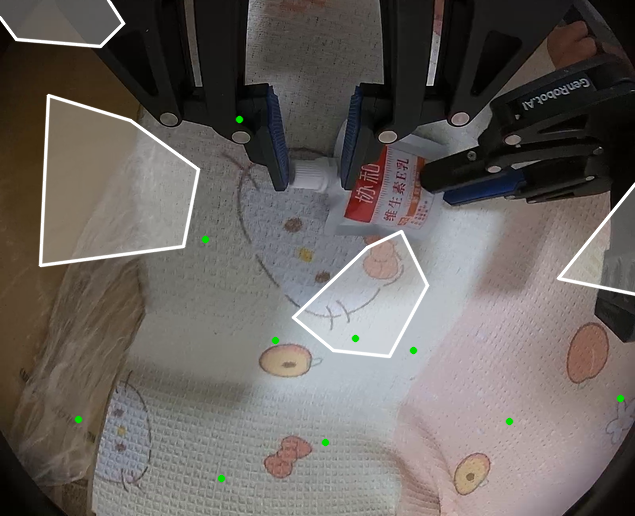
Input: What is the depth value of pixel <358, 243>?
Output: Roughly 14.5 centimeters.
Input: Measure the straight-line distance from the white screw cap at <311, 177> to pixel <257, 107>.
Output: Roughly 5.3 centimeters.
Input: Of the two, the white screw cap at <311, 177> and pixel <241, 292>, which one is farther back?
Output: Pixel <241, 292>.
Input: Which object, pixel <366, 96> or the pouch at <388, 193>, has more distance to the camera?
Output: The pouch at <388, 193>.
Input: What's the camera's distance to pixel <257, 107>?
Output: Roughly 6.7 centimeters.
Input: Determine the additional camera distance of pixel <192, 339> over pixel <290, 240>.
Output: Roughly 3.1 centimeters.
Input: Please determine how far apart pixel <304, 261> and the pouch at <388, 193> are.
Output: Roughly 6.2 centimeters.
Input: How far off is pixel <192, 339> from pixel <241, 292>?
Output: Roughly 7.0 centimeters.
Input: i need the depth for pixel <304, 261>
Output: Roughly 14.6 centimeters.
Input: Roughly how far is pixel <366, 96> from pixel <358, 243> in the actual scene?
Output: Roughly 9.4 centimeters.
